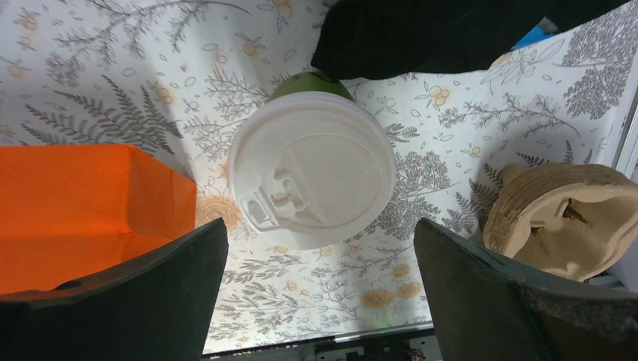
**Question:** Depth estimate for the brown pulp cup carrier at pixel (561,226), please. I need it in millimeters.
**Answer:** 301

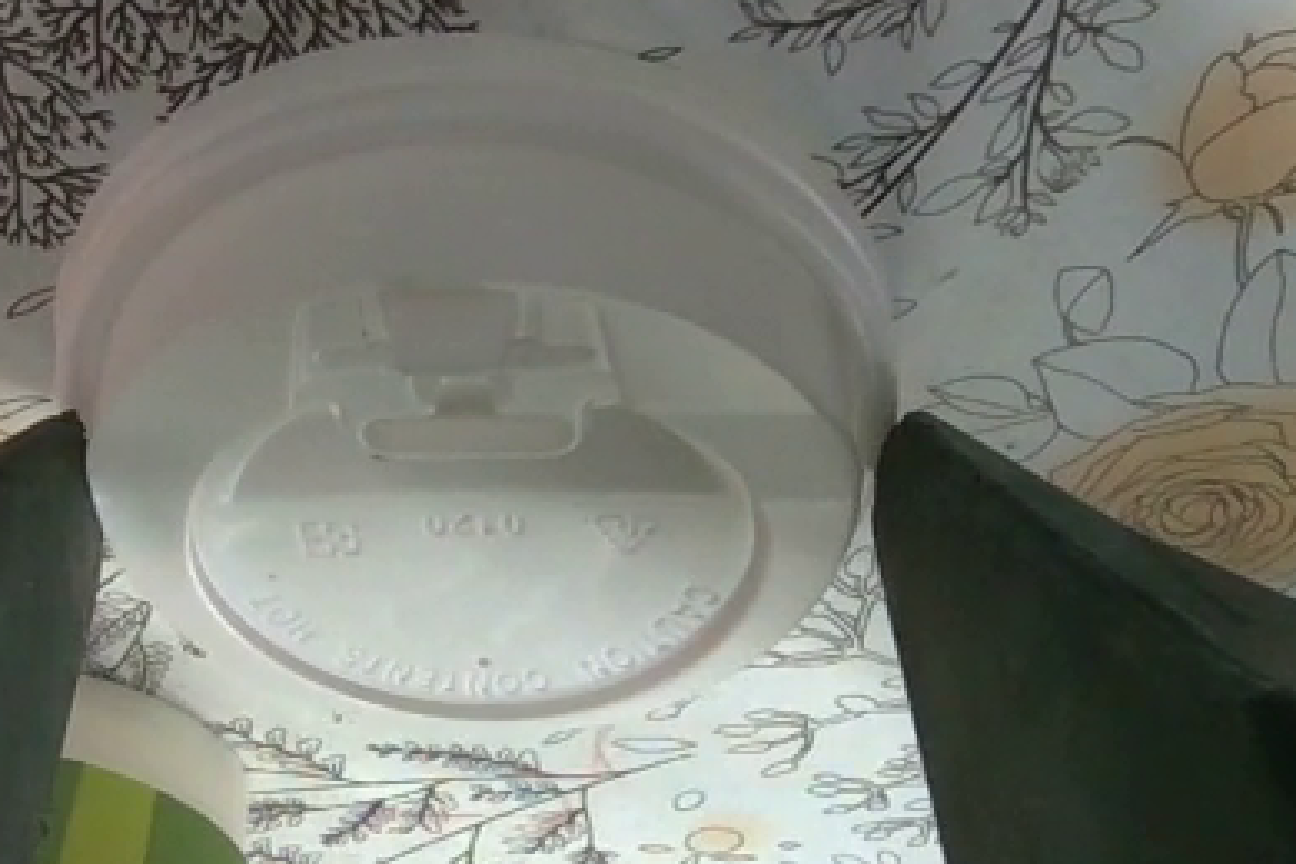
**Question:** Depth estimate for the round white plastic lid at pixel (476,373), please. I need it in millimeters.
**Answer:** 126

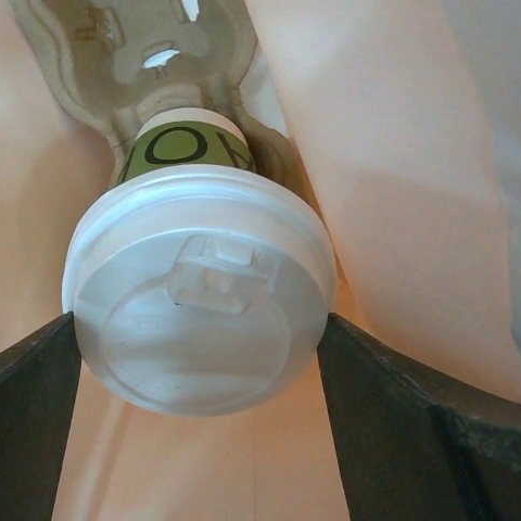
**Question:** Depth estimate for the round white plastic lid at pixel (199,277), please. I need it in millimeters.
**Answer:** 127

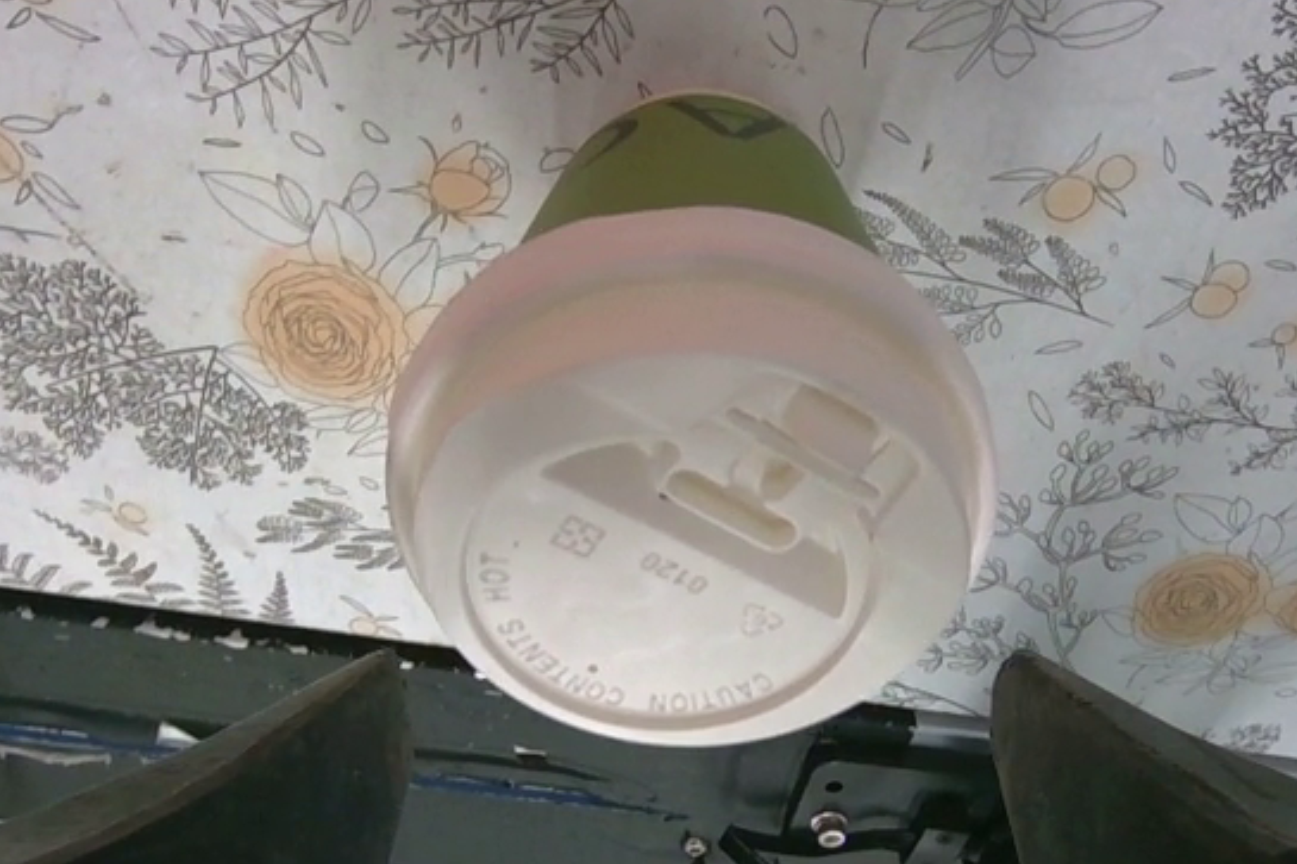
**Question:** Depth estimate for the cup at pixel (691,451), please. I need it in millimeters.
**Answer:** 131

